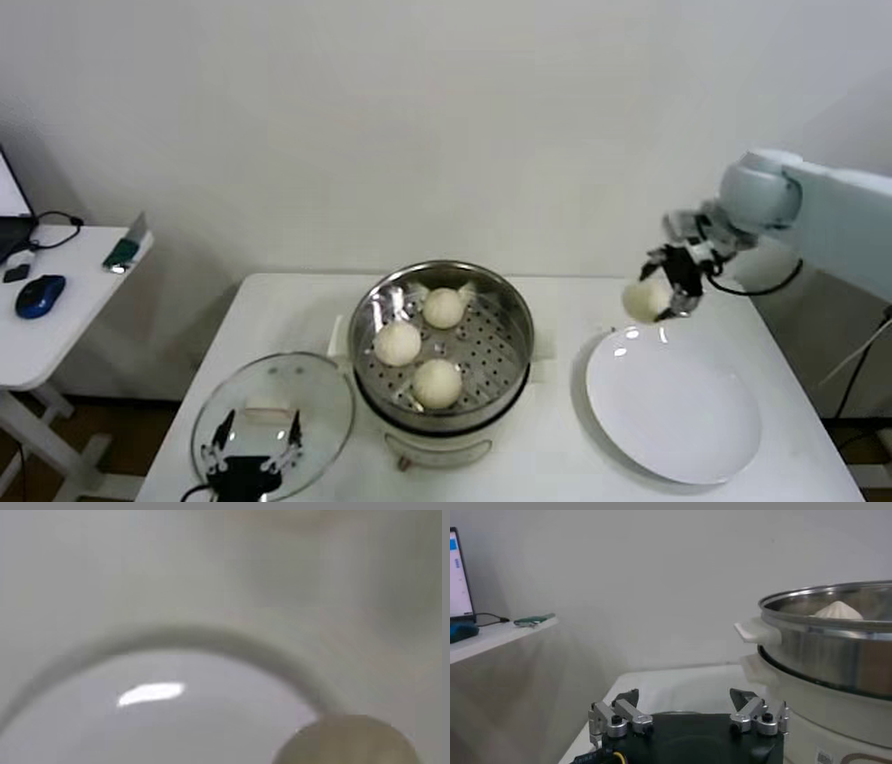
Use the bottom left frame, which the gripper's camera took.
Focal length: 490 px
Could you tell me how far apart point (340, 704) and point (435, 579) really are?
Approximately 15.1 cm
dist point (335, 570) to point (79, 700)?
Approximately 23.7 cm
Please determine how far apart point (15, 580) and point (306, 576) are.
Approximately 23.1 cm
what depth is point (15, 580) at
Approximately 42.6 cm
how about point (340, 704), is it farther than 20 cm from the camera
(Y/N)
Y
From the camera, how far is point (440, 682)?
Approximately 42.6 cm
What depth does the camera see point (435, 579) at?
Approximately 43.6 cm
